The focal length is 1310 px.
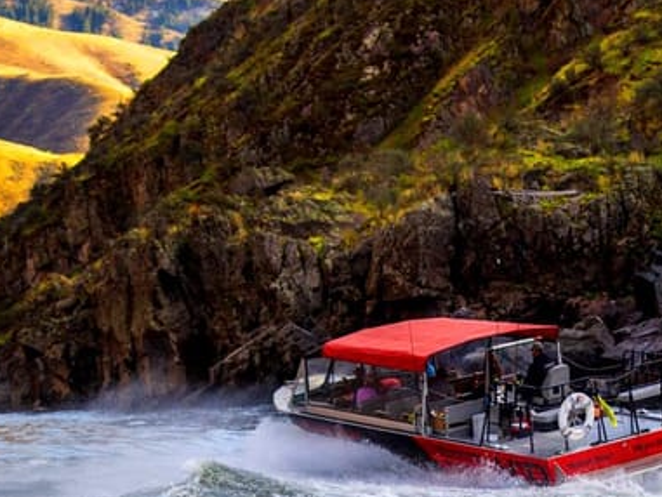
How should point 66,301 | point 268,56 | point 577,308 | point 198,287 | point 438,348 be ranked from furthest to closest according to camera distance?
point 268,56
point 66,301
point 198,287
point 577,308
point 438,348

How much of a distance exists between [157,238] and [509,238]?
14.8 metres

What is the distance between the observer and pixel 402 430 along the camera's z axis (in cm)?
2379

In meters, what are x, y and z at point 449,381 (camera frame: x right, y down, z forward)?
(2.17, 2.44, 23.94)

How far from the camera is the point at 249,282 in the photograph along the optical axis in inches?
1808

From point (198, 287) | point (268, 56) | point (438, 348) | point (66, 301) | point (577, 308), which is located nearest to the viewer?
point (438, 348)

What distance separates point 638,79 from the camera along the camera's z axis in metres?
49.7

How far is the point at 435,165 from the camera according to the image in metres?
48.8

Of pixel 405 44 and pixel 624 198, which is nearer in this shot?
pixel 624 198

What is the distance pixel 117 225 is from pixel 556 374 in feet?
184

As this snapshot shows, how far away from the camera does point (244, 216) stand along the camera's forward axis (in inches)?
1881

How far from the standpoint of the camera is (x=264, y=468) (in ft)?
85.2

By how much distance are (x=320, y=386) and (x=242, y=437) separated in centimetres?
772

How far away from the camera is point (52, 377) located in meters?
55.6

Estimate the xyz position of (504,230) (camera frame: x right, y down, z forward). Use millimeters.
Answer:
(5557, -591, 41751)

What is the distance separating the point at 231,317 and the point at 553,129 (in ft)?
44.8

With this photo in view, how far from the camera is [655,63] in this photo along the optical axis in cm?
5001

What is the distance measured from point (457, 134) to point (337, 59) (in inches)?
556

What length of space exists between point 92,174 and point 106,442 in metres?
45.7

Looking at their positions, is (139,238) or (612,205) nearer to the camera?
(612,205)

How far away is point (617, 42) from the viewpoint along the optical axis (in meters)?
53.8

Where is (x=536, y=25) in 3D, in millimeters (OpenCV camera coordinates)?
(9611, -10445, 61508)

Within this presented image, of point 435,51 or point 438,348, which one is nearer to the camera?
point 438,348
